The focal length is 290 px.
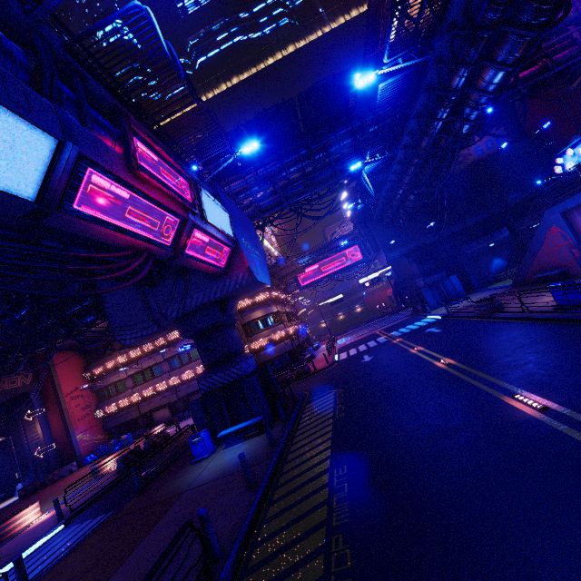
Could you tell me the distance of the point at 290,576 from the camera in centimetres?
545

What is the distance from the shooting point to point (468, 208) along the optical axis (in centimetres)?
3366

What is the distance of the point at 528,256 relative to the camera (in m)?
22.0

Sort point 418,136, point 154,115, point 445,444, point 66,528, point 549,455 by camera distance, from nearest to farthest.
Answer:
point 549,455
point 445,444
point 154,115
point 66,528
point 418,136

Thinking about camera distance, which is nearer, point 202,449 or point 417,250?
point 202,449

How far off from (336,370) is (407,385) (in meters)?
10.7

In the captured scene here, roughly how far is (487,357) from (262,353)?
2287 centimetres

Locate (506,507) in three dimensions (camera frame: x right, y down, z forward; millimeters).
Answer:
(3665, 3680, 4938)

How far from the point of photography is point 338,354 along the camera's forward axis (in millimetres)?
31859

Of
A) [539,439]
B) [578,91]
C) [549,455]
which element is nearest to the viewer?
[549,455]

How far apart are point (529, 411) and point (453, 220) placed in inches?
1236

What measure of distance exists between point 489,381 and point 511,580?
712 cm

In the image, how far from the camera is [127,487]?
1609 cm

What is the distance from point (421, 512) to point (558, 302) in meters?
13.3

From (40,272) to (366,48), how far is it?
64898mm

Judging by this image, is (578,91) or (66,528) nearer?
(66,528)

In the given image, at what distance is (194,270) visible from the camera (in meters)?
16.2

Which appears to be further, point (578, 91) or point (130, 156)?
point (578, 91)

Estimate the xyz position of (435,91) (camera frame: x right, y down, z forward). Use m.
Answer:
(6.88, -9.47, 13.81)

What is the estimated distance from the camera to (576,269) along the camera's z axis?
60.5 ft

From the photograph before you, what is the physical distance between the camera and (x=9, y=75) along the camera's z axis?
5273 mm

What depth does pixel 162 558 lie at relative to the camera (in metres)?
5.08

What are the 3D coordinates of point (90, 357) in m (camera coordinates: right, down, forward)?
(-24.44, 8.15, 35.47)
